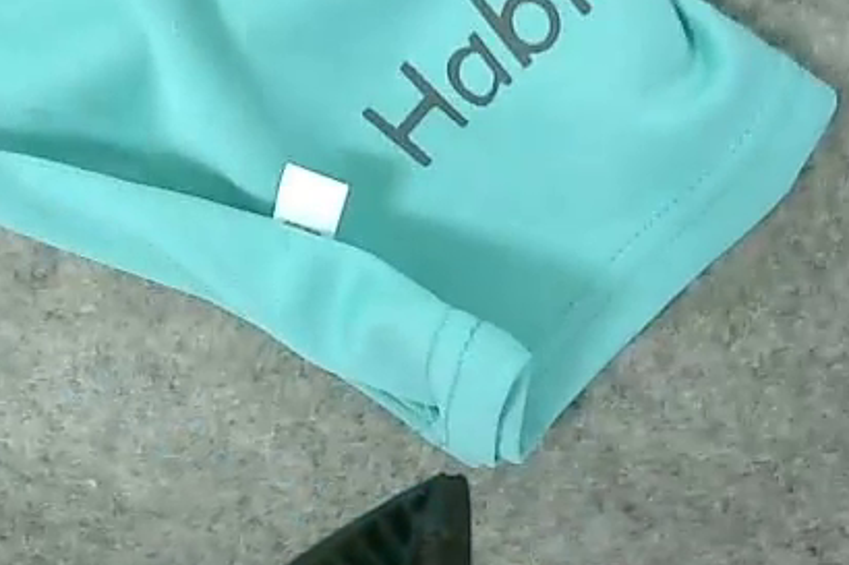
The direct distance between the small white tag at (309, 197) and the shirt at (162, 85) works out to 38 mm.
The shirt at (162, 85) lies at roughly 197 mm from the camera.
